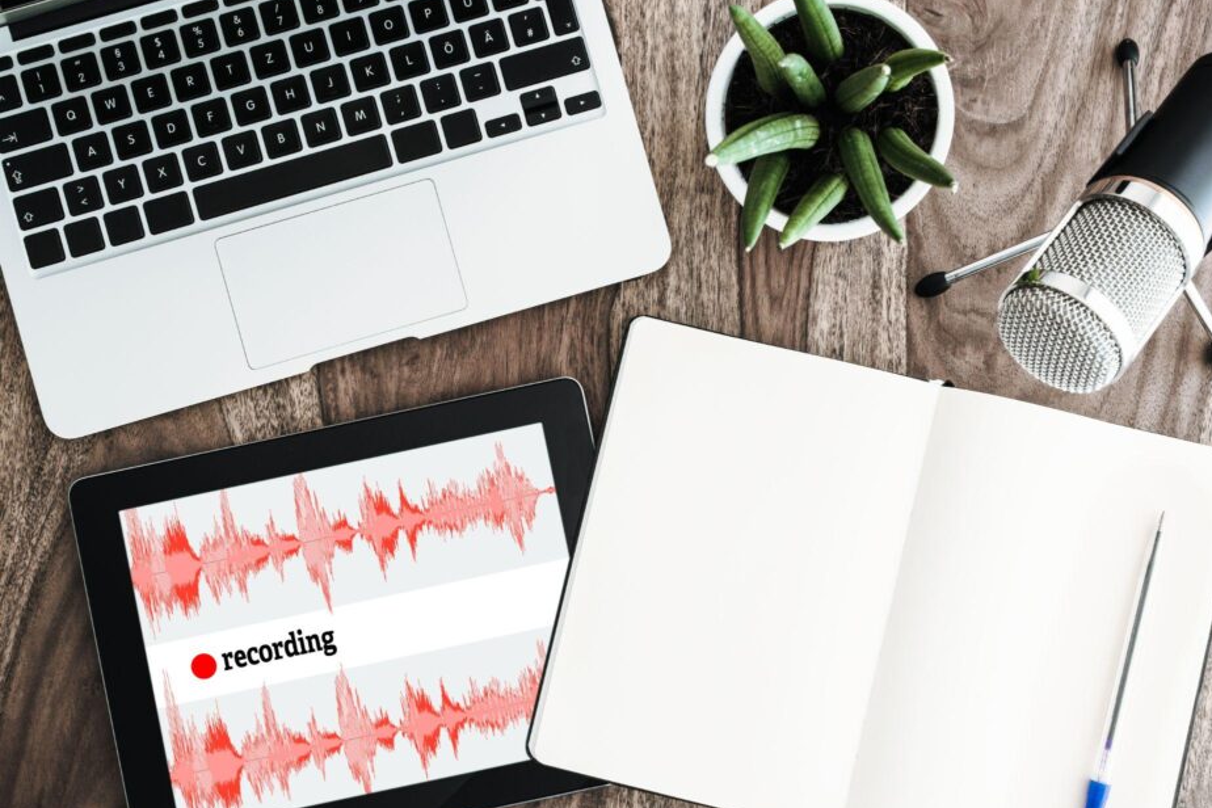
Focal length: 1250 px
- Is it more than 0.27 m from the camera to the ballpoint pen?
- yes
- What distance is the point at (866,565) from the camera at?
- 0.553 m
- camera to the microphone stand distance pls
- 0.579 m
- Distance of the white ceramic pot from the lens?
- 0.535 m
